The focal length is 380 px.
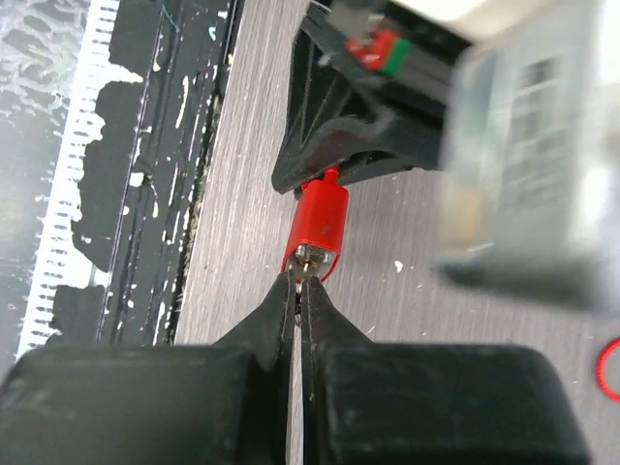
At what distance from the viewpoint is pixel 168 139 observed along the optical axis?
13.89 inches

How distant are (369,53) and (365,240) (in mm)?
274

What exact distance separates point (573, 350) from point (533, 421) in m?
0.417

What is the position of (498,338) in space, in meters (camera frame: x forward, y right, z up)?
(0.358, 0.183, -0.096)

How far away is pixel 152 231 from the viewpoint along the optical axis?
349 mm

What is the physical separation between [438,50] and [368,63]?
0.017 metres

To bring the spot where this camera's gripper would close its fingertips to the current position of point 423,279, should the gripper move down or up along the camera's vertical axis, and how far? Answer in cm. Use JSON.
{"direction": "down", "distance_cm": 2.2}

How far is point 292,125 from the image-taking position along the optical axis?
0.185 metres

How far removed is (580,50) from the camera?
0.051 m

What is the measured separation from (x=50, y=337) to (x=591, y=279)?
1.319ft

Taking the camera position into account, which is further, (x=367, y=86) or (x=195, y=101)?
(x=195, y=101)

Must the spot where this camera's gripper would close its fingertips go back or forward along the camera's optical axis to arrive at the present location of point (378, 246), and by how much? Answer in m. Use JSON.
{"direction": "forward", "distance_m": 0.208}

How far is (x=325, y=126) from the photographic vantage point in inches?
5.53

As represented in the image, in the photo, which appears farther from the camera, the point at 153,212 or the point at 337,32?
the point at 153,212

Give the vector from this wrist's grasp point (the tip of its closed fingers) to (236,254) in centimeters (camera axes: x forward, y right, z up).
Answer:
(20.2, -6.0, 0.2)

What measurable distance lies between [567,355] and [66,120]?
52.0 cm

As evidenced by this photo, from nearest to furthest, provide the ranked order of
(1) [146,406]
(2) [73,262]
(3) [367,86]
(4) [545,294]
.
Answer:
(1) [146,406] < (4) [545,294] < (3) [367,86] < (2) [73,262]

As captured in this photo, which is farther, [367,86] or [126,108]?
[126,108]

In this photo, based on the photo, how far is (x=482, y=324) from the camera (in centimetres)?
35.8

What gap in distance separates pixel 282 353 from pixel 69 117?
0.370 meters

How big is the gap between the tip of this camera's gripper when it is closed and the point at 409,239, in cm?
23.2

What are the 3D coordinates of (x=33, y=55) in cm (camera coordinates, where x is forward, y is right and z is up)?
(34.9, -25.1, 16.8)

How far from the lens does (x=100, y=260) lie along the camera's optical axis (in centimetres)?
34.4

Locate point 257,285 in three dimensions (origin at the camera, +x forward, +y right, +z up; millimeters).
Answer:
(351, -44, -45)

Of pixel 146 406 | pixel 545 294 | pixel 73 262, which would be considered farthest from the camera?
pixel 73 262

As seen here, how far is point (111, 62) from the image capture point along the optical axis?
351mm

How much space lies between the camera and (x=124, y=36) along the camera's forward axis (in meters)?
0.353
